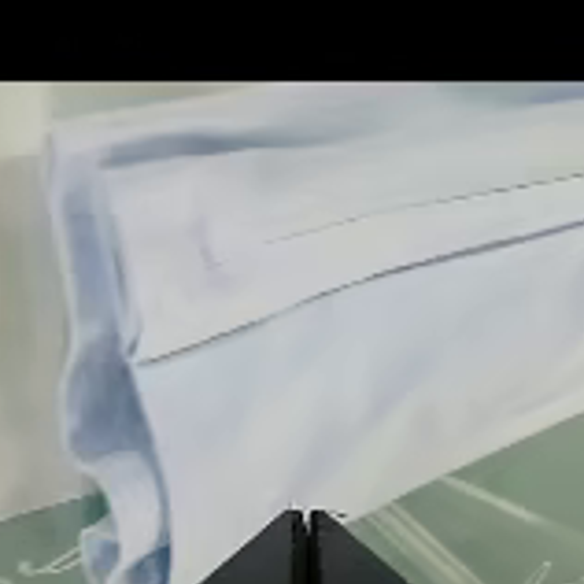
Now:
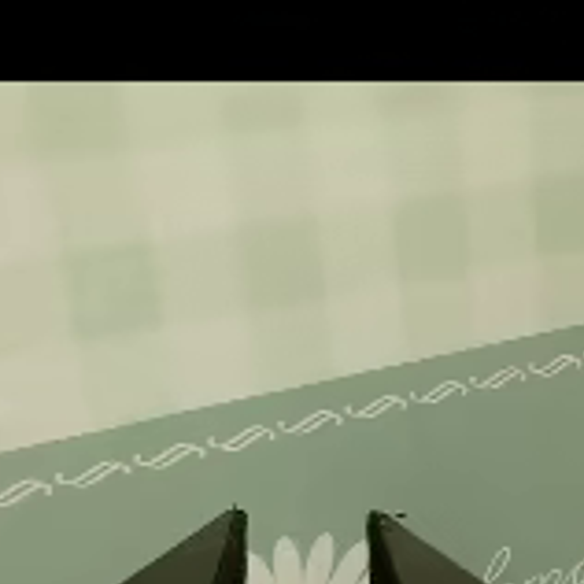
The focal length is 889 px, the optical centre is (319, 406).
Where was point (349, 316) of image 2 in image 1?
[435, 310]
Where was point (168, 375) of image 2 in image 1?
[189, 409]
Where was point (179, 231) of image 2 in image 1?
[233, 193]
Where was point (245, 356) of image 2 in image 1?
[297, 374]
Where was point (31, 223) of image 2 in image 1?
out of view
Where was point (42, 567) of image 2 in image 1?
out of view
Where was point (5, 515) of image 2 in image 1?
out of view
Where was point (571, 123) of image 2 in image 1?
out of view
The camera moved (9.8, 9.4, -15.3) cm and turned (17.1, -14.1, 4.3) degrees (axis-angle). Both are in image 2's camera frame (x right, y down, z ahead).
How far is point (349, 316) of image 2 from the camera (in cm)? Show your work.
Match in image 1: (435, 310)
Lens distortion: small
Without the rotation = (435, 310) rotated by (-17.1, 14.1, -4.3) degrees = (676, 563)
Shift in x = 676 − 349 = 327 px
Pixels from centre = 676 − 319 = 357 px
Depth = (focal length × move right − pixels from centre × move ahead) / shift = (889 × 9.8 − 357 × (-15.3)) / 327 = (8712.2 − (-5462.1)) / 327 = 14174.3 / 327 = 43.3 cm
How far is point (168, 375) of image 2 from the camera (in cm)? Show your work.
Match in image 1: (189, 409)
Lens distortion: small
Without the rotation = (189, 409) rotated by (-17.1, 14.1, -4.3) degrees = (421, 685)
Shift in y = 685 − 375 = 310 px
Pixels from centre = 685 − 406 = 279 px
Depth = (focal length × move down − pixels from centre × move ahead) / shift = (889 × 9.4 − 279 × (-15.3)) / 310 = (8356.6 − (-4268.7)) / 310 = 12625.3 / 310 = 40.7 cm
